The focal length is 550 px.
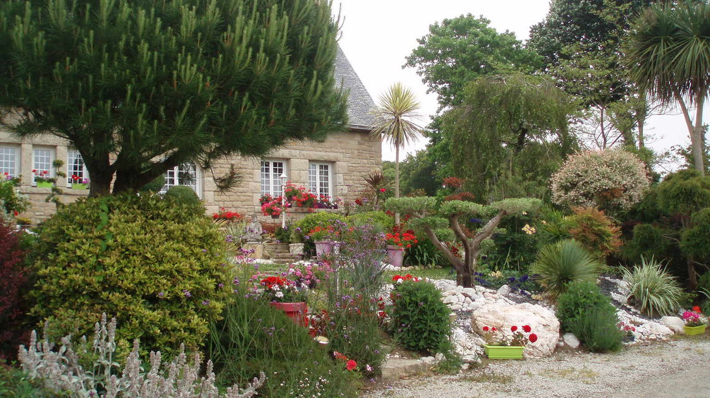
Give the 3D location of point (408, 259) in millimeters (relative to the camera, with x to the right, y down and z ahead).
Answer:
(1117, 1268, 11461)

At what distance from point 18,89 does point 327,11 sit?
251 centimetres

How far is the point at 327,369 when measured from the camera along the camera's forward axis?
4168mm

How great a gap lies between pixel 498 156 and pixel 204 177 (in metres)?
8.07

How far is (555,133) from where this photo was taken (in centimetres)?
1529

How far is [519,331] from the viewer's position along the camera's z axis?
592 cm

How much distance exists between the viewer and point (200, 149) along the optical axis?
13.7 ft

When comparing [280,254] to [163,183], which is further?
[280,254]

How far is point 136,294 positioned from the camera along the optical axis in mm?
3742

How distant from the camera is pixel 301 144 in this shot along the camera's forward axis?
14688mm

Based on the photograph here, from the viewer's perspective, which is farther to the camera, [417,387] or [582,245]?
[582,245]

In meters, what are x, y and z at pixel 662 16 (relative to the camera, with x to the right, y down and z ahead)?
(6.66, -3.96, 11.92)

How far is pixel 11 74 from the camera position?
379 cm

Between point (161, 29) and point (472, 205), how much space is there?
479 cm

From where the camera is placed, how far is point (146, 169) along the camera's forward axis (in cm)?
495

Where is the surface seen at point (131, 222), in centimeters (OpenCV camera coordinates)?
(-164, 17, 404)

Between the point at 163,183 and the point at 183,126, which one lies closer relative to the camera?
the point at 183,126

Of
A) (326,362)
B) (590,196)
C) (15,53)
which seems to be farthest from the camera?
(590,196)

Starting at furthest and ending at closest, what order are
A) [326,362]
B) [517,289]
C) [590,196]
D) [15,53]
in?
[590,196], [517,289], [326,362], [15,53]

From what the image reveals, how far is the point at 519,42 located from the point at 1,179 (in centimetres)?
2155

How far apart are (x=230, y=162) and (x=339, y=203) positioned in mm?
3316

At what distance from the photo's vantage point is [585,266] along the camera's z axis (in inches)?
298

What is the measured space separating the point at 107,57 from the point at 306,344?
2.56 metres
